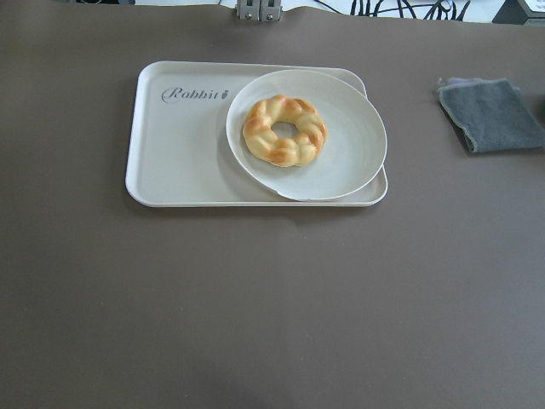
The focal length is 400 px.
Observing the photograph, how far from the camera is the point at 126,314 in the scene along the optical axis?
38.5 cm

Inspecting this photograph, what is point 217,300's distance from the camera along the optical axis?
40.1cm

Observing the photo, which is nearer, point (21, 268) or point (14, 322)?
point (14, 322)

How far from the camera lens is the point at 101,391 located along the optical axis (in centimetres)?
35.1

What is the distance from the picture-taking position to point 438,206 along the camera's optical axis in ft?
1.59

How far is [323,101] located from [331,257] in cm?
22.0

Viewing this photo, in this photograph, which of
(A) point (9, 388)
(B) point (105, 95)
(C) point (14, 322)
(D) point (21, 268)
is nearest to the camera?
(A) point (9, 388)

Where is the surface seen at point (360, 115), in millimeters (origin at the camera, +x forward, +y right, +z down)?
(518, 115, -120)

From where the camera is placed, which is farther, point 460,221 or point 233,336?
point 460,221

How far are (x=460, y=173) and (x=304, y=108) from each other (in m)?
0.22

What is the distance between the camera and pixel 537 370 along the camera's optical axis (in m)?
0.40

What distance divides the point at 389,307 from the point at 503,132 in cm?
31.5

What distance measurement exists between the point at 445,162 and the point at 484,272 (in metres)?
0.15

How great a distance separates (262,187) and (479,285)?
266 mm

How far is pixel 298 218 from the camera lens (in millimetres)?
455

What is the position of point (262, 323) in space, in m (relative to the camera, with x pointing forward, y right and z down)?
(0.395, -0.010, 0.116)

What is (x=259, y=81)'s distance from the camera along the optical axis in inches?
20.20

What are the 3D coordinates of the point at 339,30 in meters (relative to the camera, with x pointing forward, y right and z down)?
(0.621, 0.104, -0.277)

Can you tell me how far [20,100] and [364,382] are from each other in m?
0.52

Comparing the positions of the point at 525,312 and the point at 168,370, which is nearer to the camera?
the point at 168,370

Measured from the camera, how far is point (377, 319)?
0.41 meters

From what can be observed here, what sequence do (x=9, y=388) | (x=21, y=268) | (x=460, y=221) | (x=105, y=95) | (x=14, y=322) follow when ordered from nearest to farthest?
(x=9, y=388) < (x=14, y=322) < (x=21, y=268) < (x=460, y=221) < (x=105, y=95)

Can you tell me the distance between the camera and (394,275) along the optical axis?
435mm
